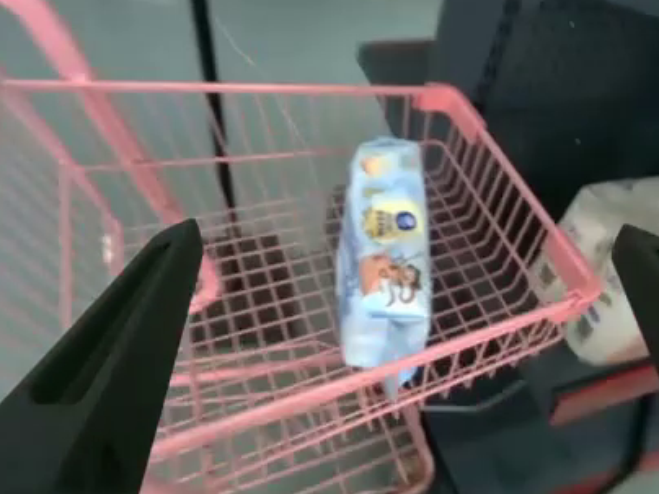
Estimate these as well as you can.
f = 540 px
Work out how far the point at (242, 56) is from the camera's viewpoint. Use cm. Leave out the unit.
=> 187
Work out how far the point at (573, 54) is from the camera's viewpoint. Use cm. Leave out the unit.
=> 61
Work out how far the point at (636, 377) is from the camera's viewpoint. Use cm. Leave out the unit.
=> 62
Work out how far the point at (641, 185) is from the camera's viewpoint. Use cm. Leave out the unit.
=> 60
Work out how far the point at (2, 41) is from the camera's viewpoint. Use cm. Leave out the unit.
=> 177
